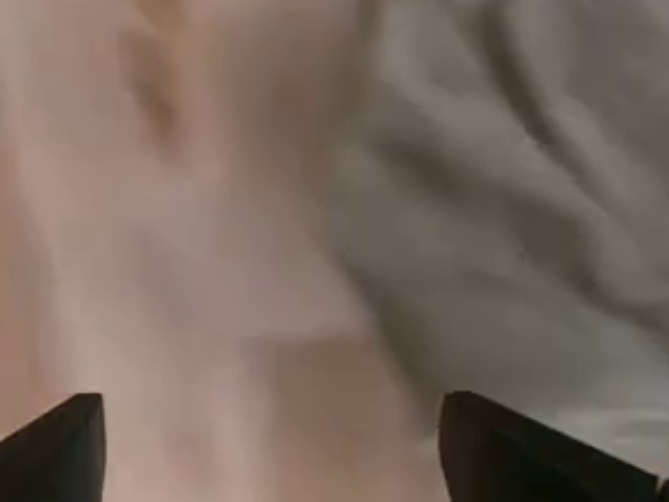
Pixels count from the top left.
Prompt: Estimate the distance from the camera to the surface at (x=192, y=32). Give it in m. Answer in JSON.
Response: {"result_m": 0.175}

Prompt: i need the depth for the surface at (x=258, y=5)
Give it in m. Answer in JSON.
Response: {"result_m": 0.177}

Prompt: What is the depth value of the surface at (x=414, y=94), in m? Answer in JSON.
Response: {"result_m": 0.180}

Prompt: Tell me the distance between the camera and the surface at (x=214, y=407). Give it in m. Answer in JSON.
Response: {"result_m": 0.208}

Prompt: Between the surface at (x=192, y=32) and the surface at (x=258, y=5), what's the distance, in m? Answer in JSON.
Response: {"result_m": 0.017}

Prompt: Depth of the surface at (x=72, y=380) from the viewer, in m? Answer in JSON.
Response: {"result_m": 0.196}

